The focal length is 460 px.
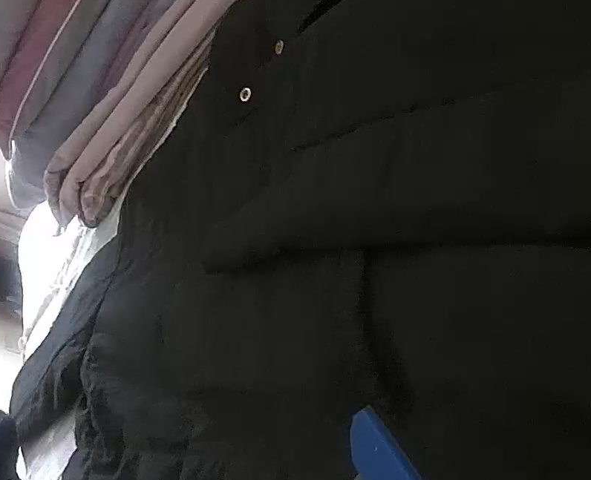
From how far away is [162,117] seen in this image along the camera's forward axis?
54.6 centimetres

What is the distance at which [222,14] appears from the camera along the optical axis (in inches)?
19.31

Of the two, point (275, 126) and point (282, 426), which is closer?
point (282, 426)

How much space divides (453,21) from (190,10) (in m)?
0.40

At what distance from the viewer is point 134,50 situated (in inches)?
20.51

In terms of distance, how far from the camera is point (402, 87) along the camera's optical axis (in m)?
0.20

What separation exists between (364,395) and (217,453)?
8.9cm

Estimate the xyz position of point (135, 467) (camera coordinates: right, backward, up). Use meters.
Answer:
(-0.094, -0.245, -0.140)

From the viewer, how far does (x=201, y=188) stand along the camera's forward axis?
1.032ft

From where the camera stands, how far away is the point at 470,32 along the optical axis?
173 mm

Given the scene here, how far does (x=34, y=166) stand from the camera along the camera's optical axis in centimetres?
61.0

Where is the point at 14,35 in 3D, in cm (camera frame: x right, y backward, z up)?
(-34.8, -47.8, 28.7)

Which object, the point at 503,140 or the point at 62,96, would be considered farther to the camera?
the point at 62,96

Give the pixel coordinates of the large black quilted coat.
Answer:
[442,257]

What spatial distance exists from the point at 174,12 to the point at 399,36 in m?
0.38

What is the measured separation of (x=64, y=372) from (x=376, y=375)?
319mm

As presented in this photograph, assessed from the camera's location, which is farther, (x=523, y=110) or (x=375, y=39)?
(x=375, y=39)

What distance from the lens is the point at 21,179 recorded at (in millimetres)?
630
